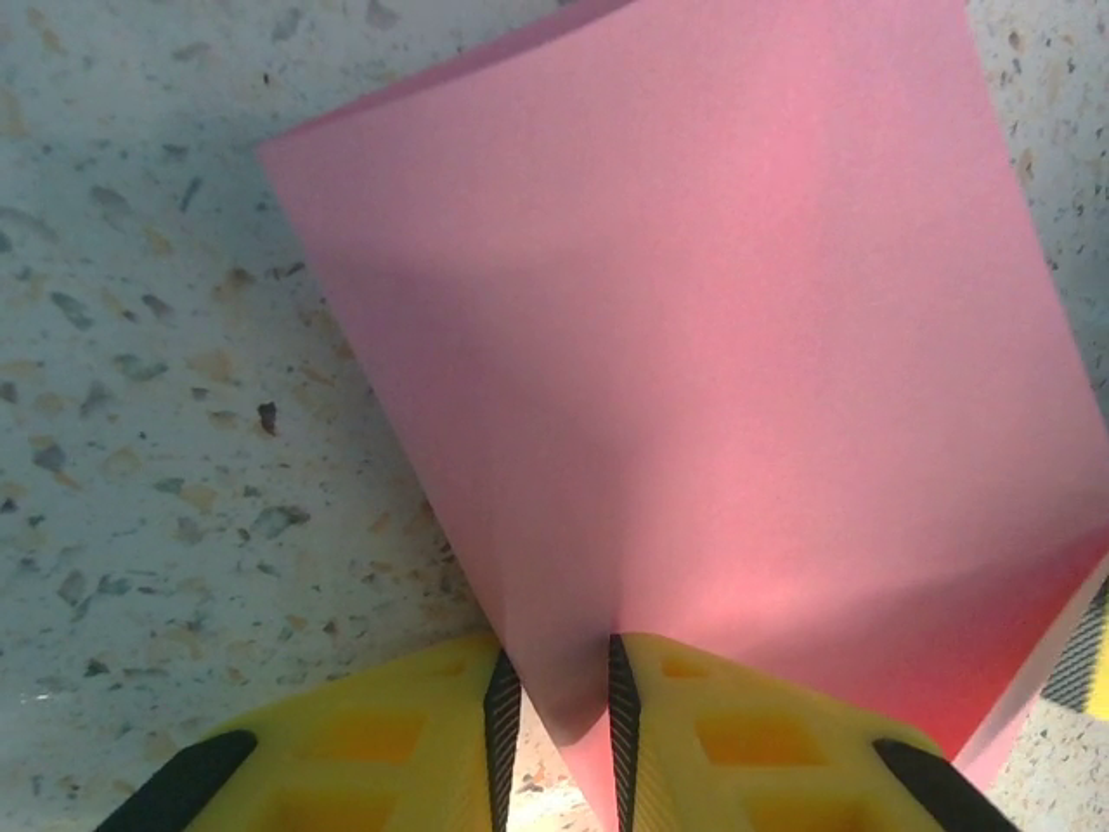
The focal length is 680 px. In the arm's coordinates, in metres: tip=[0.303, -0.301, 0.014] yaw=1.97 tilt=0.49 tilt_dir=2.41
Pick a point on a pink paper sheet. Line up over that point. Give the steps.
Pink paper sheet: at (683, 276)
Where the gripper would land: (560, 658)
Offset right in the picture ≈ 0.019 m
Offset up in the picture ≈ 0.052 m
Picture right, in the arm's axes = (cos(yaw), sin(yaw)) = (cos(1.97), sin(1.97)) = (-0.389, 0.921)
Picture up, in the arm's axes = (-sin(yaw), cos(yaw)) = (-0.921, -0.389)
Move = offset right × picture right + offset up × picture up = 0.019 × (-0.389, 0.921) + 0.052 × (-0.921, -0.389) = (-0.055, -0.003) m
New position = tip + move = (0.303, -0.301) + (-0.055, -0.003) = (0.248, -0.304) m
Length of the move = √((-0.055)² + (-0.003)²) = 0.055 m
Lined up to begin with (within 0.02 m)? 0.055 ≥ 0.02, so no
